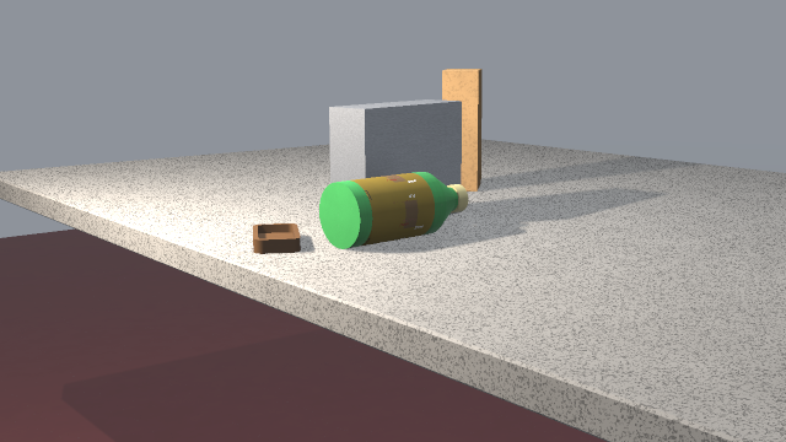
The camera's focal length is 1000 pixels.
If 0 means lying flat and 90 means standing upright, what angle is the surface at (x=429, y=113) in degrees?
about 90 deg

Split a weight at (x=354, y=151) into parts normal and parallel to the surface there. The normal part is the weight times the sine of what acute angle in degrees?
about 0 deg

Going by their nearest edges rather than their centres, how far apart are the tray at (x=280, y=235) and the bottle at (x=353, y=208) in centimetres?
about 2 cm

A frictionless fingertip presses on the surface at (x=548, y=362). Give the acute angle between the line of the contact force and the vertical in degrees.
about 0 deg

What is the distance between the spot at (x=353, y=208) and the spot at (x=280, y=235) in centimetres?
about 11 cm

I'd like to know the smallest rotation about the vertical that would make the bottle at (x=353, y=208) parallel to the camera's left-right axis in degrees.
about 40 deg

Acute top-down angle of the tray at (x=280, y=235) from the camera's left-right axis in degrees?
about 82 deg

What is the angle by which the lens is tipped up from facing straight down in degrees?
about 80 deg

